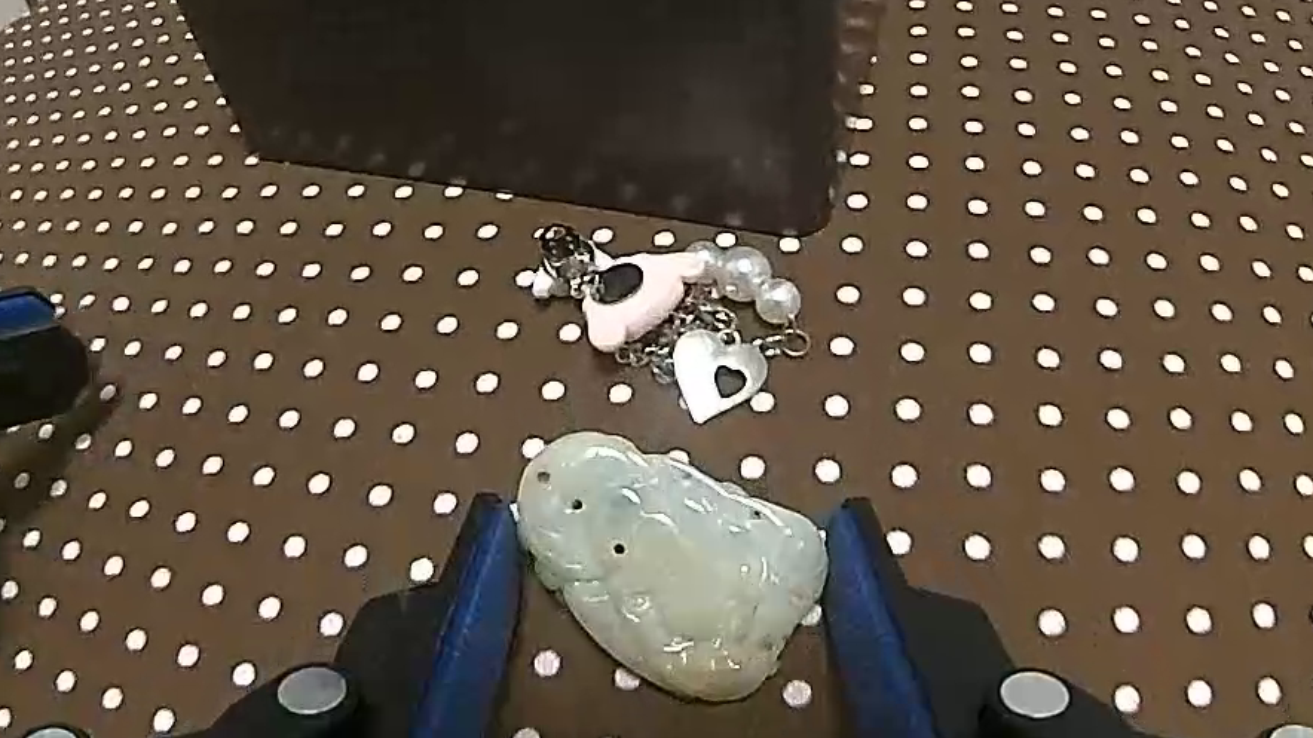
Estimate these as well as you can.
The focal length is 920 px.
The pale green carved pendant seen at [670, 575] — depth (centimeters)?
Around 11.5 cm.
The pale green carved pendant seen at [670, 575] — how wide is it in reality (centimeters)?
2.8 cm or so.
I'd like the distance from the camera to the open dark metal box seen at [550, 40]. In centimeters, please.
Roughly 15.2 cm.
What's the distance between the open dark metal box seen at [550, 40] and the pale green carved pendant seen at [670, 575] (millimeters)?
I'd say 90 mm.
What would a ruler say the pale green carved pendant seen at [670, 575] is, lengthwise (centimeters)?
Somewhere around 4.2 cm.
